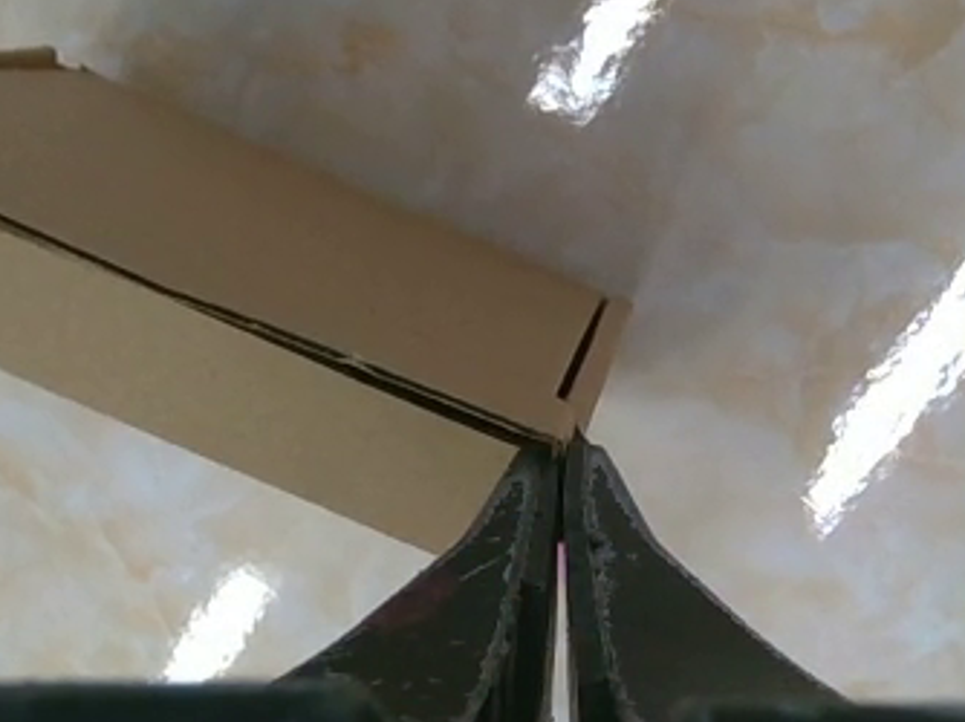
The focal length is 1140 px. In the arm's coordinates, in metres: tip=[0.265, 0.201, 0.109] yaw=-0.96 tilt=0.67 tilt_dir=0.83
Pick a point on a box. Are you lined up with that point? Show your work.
Box: pixel (10, 206)
Where the gripper would land if lowered vertically: (612, 377)
Gap right in the picture ≈ -0.079 m
Gap up in the picture ≈ 0.032 m
Picture right, in the arm's axes = (cos(yaw), sin(yaw)) = (cos(-0.96), sin(-0.96)) = (0.574, -0.819)
Picture up, in the arm's axes = (-sin(yaw), cos(yaw)) = (0.819, 0.574)
Move = gap right × picture right + gap up × picture up = -0.079 × (0.574, -0.819) + 0.032 × (0.819, 0.574) = (-0.019, 0.083) m
Goal = tip + move = (0.265, 0.201) + (-0.019, 0.083) = (0.246, 0.284) m
Distance to move = √((-0.019)² + 0.083²) = 0.085 m
Lined up (within 0.02 m)? 0.085 ≥ 0.02, so no
